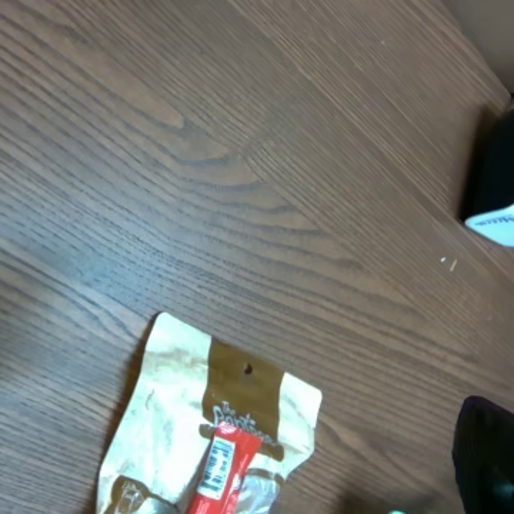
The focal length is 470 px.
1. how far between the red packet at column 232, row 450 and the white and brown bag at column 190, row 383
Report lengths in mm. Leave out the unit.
47
